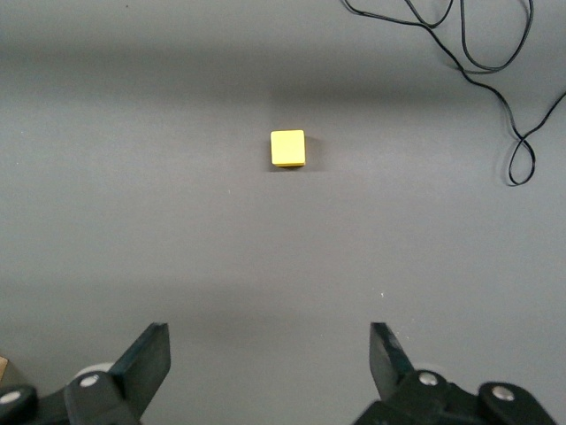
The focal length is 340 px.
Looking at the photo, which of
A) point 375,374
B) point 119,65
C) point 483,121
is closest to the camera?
point 375,374

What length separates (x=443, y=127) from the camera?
545 millimetres

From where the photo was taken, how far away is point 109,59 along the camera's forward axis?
582mm

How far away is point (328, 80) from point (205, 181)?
26.2cm

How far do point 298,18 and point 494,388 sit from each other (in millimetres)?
590

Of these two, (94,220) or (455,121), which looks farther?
(94,220)

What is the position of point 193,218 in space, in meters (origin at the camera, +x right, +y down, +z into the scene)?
(-0.157, 0.007, 0.583)

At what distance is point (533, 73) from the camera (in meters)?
0.532

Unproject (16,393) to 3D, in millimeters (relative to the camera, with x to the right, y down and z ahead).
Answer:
(-78, 52, 99)

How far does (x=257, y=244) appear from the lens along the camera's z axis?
22.67 inches

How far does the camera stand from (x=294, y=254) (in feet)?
1.875

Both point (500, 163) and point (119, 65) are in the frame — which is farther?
point (119, 65)

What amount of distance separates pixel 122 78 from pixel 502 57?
624 mm

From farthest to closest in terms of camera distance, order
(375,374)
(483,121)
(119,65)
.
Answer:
(119,65) > (483,121) > (375,374)

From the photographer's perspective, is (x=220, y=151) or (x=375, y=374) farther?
(x=220, y=151)

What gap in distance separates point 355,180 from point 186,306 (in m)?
0.359

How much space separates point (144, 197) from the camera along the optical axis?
1.929ft

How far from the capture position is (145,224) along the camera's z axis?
590mm

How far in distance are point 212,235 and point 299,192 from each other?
163 mm

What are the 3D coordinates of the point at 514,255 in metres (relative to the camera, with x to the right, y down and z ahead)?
(0.368, 0.067, 0.545)

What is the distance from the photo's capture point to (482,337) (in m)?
0.555

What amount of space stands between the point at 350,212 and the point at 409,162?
12.5 centimetres

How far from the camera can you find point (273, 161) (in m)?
0.525
